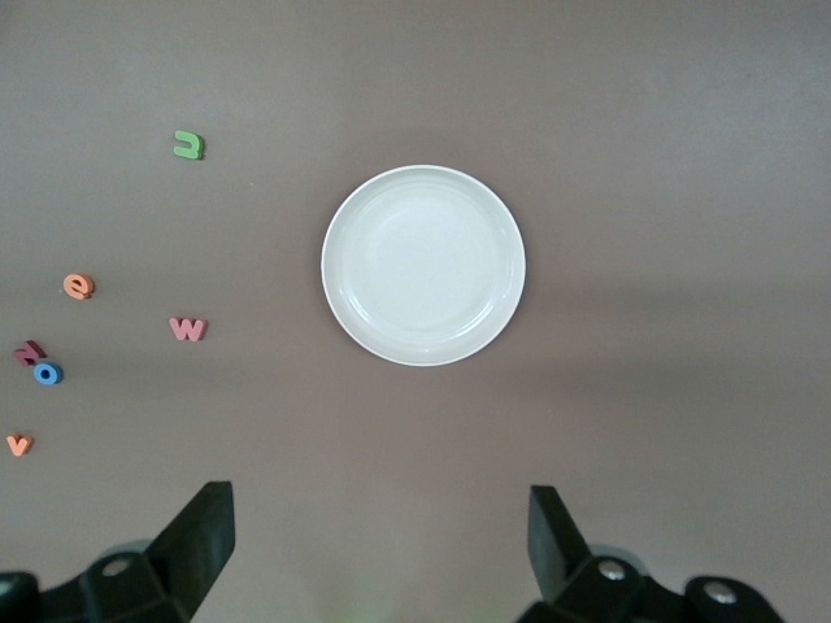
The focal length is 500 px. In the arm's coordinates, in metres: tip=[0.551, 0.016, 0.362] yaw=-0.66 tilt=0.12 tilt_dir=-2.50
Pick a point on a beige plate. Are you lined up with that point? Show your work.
Beige plate: pixel (422, 265)
Going straight down, the gripper lands at: (416, 289)
Error right in the image ≈ 0.007 m
Error up in the image ≈ 0.025 m
Image right, in the arm's axes = (cos(yaw), sin(yaw)) = (cos(-0.66), sin(-0.66)) = (0.790, -0.613)
Image up, in the arm's axes = (-sin(yaw), cos(yaw)) = (0.613, 0.790)
Move = error right * image right + error up * image up = 0.007 * (0.790, -0.613) + 0.025 * (0.613, 0.790) = (0.021, 0.015) m
Target = tip + move = (0.551, 0.016) + (0.021, 0.015) = (0.572, 0.031) m
Distance to move = sqrt(0.021^2 + 0.015^2) = 0.026 m
Lined up (within 0.02 m)? 0.026 >= 0.02, so no
